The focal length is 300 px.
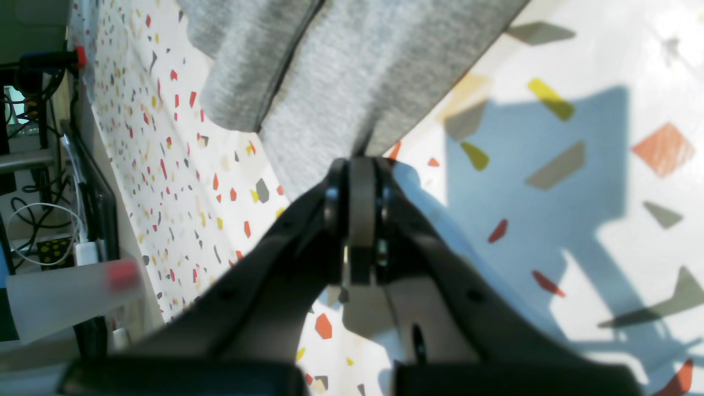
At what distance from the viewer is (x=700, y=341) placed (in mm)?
80
